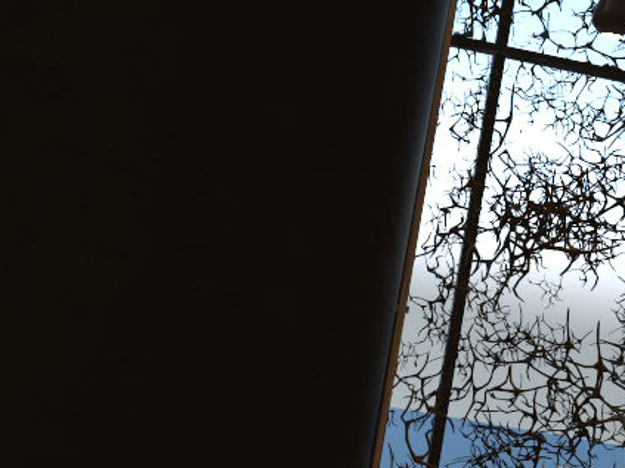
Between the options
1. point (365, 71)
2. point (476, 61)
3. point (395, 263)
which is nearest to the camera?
point (365, 71)

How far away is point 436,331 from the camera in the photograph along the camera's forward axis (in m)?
6.94

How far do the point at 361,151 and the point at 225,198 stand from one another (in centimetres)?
8

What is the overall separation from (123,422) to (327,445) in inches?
4.4

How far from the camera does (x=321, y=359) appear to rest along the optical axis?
2.14 feet

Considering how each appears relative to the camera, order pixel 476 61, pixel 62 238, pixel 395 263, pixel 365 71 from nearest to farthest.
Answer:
1. pixel 62 238
2. pixel 365 71
3. pixel 395 263
4. pixel 476 61

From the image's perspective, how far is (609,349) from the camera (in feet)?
23.5

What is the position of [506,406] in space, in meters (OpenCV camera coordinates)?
(1.01, 0.90, 7.02)

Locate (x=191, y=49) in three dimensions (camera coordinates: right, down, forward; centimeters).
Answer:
(-6, -9, 61)

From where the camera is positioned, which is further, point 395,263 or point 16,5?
point 395,263

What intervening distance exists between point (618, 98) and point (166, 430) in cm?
684

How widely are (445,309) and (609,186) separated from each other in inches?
44.2

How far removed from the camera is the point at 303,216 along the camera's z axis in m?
0.64

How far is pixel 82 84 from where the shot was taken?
611 mm

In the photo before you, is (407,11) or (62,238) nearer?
(62,238)

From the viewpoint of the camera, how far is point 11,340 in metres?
0.61

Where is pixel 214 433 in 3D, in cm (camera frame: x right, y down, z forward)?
(-5, 9, 62)

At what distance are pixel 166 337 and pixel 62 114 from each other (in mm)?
116

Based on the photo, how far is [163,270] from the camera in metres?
0.61

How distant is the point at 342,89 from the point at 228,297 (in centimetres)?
12

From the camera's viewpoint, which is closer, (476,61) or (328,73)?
(328,73)

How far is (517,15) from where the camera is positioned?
7.05 metres

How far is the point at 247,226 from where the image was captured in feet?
2.03
